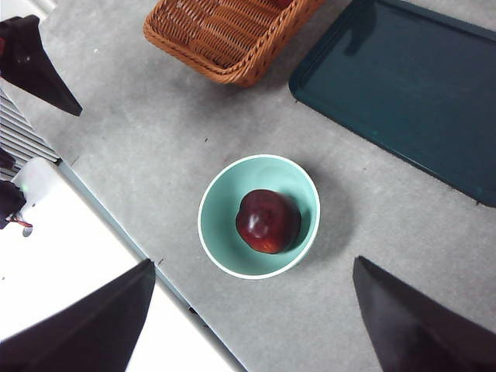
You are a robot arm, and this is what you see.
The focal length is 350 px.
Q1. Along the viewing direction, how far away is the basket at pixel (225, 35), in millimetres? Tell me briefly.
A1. The basket at pixel (225, 35) sits 478 millimetres from the camera.

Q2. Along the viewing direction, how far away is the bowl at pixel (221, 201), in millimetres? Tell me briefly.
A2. The bowl at pixel (221, 201) sits 358 millimetres from the camera.

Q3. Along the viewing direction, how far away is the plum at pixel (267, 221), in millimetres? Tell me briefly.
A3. The plum at pixel (267, 221) sits 315 millimetres from the camera.

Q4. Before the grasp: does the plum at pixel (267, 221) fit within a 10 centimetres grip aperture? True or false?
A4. True.

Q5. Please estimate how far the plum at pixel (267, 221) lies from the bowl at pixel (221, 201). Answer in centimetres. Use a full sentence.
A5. The segment joining the plum at pixel (267, 221) and the bowl at pixel (221, 201) has a length of 6.5 centimetres.

